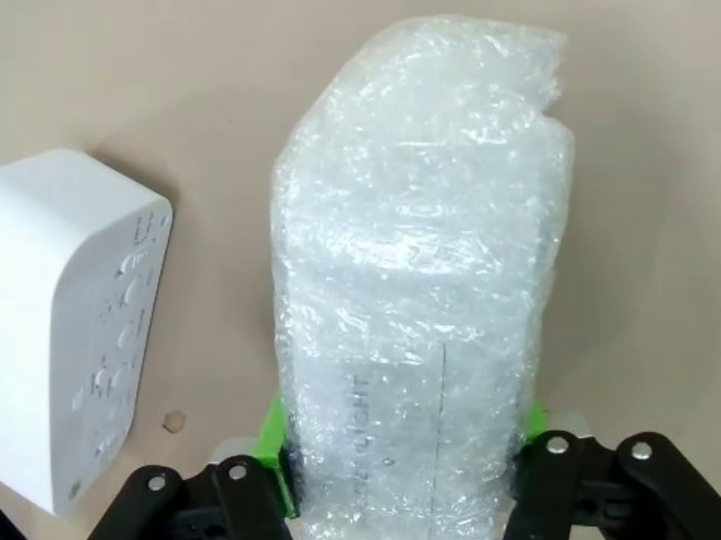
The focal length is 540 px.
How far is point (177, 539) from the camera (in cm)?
9.4
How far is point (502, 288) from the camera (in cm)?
9.6
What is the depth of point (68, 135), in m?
0.190
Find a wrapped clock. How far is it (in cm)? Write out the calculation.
Pixel: (420, 291)
Endpoints: (275, 295), (547, 295)
Apparent size = 547 - 275 = 272 px
Physical size ≈ 5.2 cm
Depth = focal length × physical size / apparent size = 540 × 5.2 / 272 = 10.3 cm
